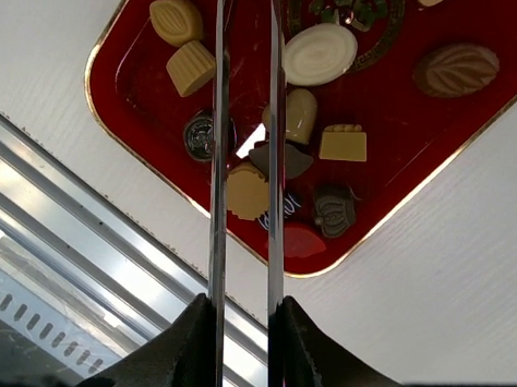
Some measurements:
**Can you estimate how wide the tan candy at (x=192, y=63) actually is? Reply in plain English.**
It's about 23 mm across.

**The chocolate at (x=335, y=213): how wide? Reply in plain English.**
Maybe 21 mm.

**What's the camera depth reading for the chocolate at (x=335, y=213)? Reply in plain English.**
Close to 228 mm.

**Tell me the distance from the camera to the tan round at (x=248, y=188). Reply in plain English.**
About 226 mm.

